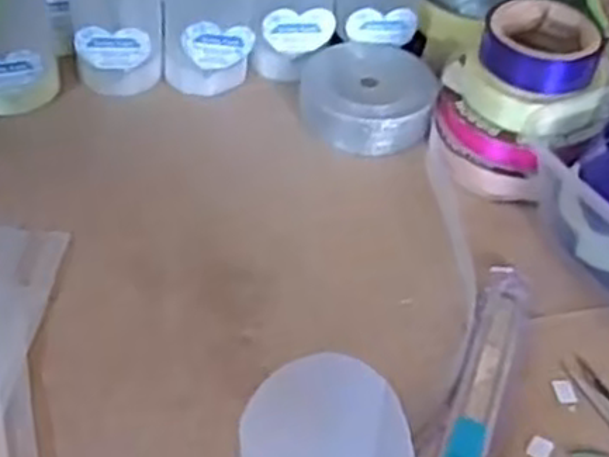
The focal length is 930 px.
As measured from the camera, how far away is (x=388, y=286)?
0.482 meters

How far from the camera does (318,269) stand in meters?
0.488

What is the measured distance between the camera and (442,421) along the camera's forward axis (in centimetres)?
42.1

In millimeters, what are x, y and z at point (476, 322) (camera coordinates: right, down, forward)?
(83, 46, 462)

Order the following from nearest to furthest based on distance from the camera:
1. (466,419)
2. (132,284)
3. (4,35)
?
(466,419) → (132,284) → (4,35)

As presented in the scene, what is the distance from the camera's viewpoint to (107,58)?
0.558 m

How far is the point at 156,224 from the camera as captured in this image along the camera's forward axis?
502mm

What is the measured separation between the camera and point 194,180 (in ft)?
1.733

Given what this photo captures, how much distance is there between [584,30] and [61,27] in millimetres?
317

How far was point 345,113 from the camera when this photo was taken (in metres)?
0.557

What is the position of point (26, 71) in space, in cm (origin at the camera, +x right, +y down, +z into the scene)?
(-16.6, -9.4, 54.1)

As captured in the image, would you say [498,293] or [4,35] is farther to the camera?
[4,35]

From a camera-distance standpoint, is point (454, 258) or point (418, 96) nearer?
point (454, 258)

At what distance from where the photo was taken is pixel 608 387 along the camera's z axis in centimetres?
44.8

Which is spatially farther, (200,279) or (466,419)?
(200,279)

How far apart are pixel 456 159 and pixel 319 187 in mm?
80

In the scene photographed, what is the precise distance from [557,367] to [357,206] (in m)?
0.140

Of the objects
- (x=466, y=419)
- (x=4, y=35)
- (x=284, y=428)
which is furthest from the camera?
(x=4, y=35)

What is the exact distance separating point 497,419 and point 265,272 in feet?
0.446

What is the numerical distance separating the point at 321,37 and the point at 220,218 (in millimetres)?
147

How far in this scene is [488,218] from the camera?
20.63 inches

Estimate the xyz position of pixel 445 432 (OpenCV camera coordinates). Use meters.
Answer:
(0.061, 0.089, 0.415)

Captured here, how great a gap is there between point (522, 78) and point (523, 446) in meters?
0.203
